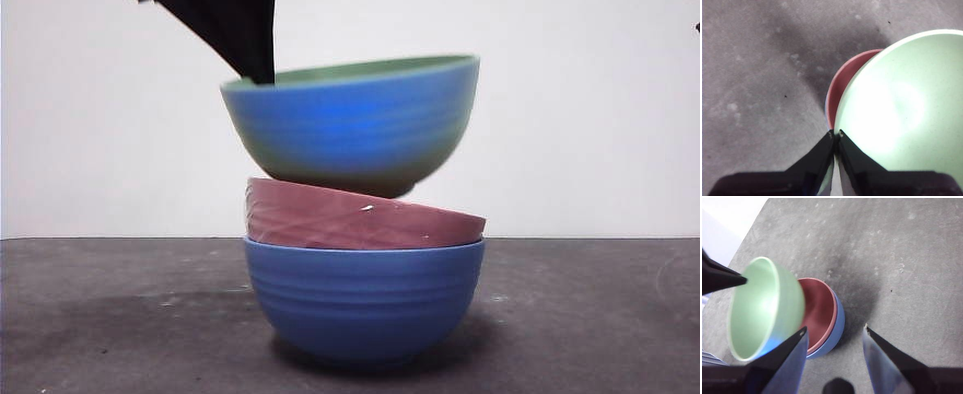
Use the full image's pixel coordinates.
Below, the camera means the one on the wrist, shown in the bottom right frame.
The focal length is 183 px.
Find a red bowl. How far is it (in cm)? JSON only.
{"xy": [820, 308], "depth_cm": 39.7}
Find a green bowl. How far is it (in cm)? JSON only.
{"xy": [763, 306], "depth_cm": 33.4}
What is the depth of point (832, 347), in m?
0.329
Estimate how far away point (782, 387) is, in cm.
8.2
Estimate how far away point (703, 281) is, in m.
0.216
